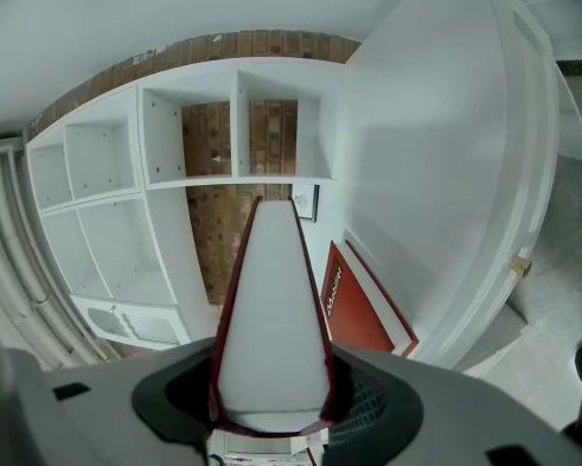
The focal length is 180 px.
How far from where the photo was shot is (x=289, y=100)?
21.52 inches

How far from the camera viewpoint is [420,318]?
0.161 m

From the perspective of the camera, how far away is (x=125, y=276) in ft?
1.936

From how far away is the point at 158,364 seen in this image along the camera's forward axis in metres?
0.055

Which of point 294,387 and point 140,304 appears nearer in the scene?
point 294,387

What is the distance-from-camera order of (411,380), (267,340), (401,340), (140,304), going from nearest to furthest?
(411,380)
(267,340)
(401,340)
(140,304)

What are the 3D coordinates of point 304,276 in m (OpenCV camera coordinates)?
(0.009, 0.029, 0.116)

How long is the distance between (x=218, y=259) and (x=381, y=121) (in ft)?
2.657

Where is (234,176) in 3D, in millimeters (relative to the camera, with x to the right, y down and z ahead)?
(-134, -138, 415)

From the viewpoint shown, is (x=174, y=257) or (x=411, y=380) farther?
(x=174, y=257)

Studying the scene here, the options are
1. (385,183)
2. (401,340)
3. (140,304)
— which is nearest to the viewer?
(401,340)

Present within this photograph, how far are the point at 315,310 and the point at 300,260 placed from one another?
1.45 inches

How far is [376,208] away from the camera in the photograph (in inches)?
10.56

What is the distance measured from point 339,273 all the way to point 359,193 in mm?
151

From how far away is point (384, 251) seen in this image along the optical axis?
0.243 meters

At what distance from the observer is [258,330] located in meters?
0.092

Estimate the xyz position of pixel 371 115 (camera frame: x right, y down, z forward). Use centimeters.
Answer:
(13.3, -19.5, 26.4)

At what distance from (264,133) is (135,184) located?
47.9 centimetres

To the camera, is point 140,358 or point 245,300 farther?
point 245,300

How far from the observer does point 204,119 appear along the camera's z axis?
0.604m

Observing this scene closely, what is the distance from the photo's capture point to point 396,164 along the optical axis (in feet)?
0.707

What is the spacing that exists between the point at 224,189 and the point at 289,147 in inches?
12.13

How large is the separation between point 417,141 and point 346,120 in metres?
0.235
